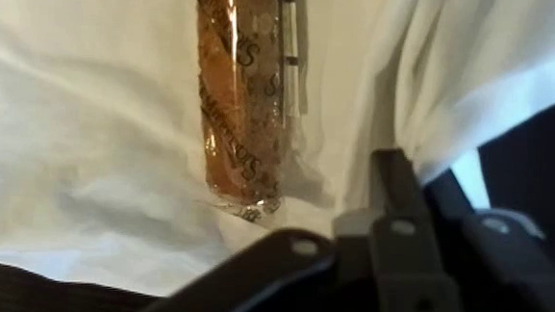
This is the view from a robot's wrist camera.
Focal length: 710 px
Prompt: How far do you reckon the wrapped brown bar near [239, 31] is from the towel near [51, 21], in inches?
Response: 4.0 inches

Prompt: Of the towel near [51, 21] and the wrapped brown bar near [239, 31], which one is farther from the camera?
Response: the towel

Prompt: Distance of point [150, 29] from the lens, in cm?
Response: 29.6 centimeters

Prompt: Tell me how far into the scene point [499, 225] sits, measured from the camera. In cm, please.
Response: 12.9 centimeters

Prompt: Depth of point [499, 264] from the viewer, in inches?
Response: 4.7 inches

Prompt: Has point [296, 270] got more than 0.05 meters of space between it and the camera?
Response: yes

